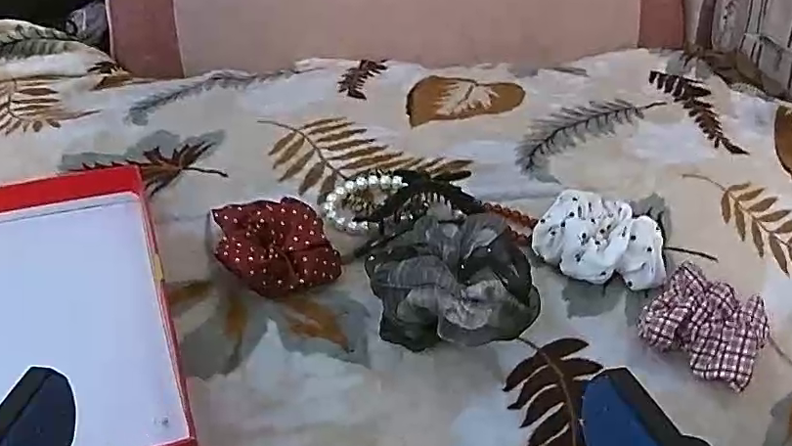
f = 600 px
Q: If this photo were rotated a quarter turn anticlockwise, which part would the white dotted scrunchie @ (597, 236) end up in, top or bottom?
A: top
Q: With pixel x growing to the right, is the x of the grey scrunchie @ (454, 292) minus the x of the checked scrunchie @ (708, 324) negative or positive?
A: negative
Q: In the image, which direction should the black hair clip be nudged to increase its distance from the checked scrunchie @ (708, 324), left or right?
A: left
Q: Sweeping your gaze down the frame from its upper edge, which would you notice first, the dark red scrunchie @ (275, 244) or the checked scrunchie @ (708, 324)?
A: the dark red scrunchie
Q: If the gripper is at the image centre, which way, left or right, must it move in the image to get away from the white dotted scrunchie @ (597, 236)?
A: left
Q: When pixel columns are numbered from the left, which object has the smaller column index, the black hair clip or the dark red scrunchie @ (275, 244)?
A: the dark red scrunchie
